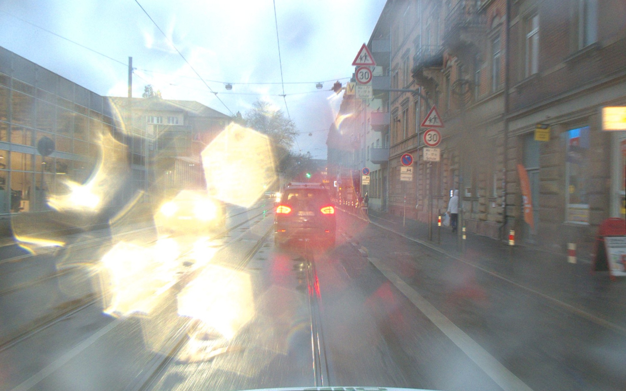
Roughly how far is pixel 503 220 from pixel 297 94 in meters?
8.15

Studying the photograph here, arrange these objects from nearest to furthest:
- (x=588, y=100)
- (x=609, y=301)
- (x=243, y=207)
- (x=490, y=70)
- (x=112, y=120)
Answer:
(x=609, y=301) → (x=588, y=100) → (x=243, y=207) → (x=490, y=70) → (x=112, y=120)

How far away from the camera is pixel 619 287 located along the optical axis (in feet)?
30.8

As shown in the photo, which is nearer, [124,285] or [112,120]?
[124,285]

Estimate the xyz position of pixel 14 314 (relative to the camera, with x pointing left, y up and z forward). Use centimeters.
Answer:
(358, -138, 622)

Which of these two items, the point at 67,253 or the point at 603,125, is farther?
the point at 67,253

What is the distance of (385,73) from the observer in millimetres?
17853

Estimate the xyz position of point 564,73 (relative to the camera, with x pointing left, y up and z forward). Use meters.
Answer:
(-6.58, 3.03, 14.06)

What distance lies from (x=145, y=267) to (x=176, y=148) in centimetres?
3710

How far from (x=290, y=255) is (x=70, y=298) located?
726cm

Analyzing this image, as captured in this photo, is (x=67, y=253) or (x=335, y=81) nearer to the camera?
(x=67, y=253)

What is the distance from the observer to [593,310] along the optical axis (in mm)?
7467

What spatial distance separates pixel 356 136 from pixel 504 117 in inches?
199

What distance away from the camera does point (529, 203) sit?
14758 millimetres

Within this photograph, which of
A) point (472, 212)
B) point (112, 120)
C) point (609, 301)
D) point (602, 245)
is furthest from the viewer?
point (112, 120)

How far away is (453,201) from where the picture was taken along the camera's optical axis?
2097 cm

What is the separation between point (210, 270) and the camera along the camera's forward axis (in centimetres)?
1028

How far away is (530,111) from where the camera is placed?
16.0m

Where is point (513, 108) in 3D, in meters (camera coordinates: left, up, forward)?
(-6.42, 2.62, 17.27)

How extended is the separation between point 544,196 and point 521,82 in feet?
13.0

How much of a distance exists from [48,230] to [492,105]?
52.3ft

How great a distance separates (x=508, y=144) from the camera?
17.7 meters

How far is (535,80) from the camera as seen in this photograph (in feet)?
51.0
